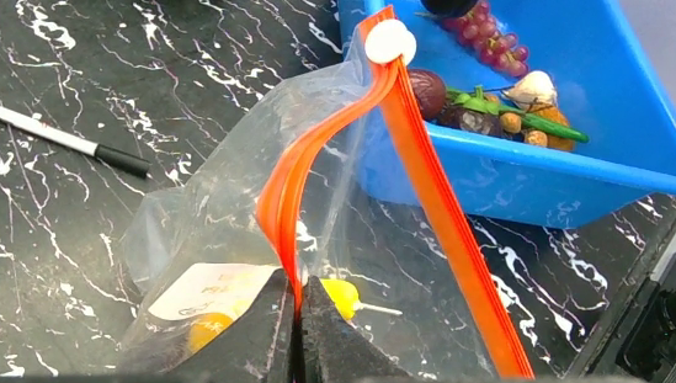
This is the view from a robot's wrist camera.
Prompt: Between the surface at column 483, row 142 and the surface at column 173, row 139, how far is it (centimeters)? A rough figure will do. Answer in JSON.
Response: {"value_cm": 25}

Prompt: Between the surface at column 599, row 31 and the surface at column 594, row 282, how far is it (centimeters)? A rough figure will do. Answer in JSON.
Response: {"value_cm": 27}

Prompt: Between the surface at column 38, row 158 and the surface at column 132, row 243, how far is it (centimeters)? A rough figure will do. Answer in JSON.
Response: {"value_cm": 10}

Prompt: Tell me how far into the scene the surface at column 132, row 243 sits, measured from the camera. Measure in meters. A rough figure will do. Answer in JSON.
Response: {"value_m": 0.37}

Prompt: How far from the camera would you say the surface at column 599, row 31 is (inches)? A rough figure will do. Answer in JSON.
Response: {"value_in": 24}

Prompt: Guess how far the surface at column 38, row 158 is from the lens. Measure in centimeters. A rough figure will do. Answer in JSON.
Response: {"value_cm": 39}

